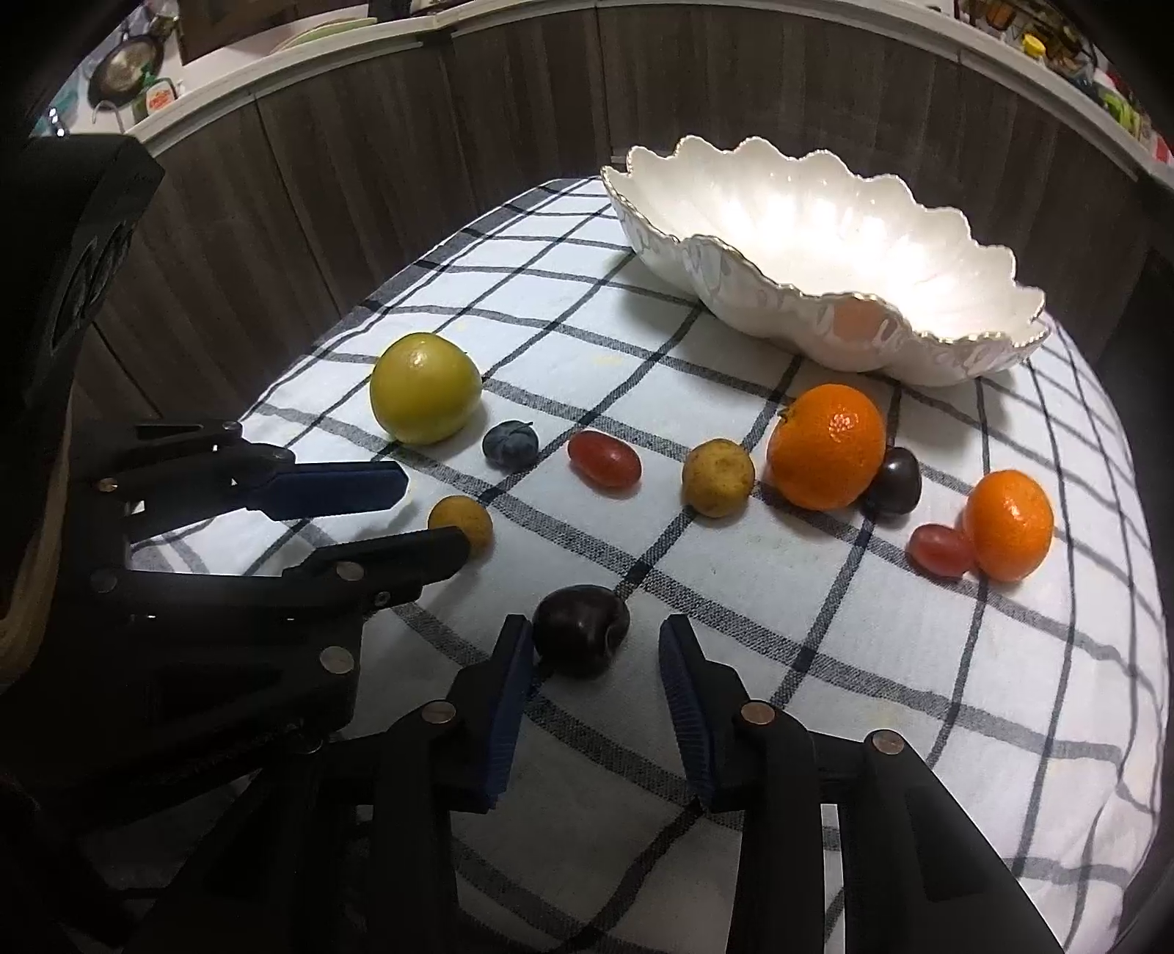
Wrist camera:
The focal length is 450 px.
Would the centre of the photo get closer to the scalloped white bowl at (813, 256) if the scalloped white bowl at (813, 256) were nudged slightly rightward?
No
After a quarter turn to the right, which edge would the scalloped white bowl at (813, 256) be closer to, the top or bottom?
Bottom
